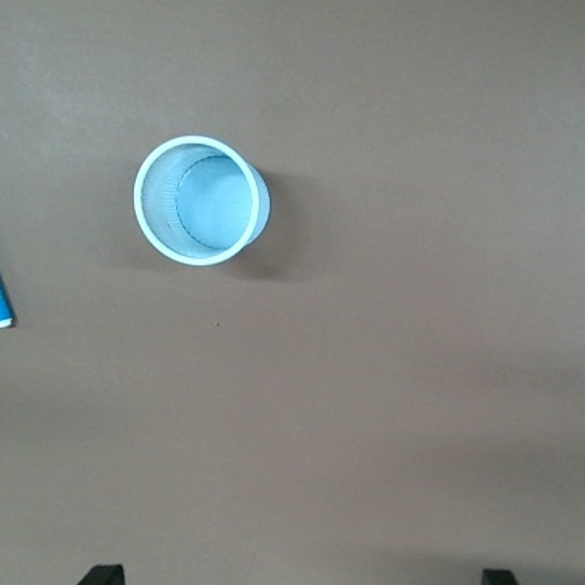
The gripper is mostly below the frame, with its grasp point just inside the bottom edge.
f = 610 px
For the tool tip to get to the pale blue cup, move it eleven centimetres to the left, sixteen centimetres up and thirty-eight centimetres forward.
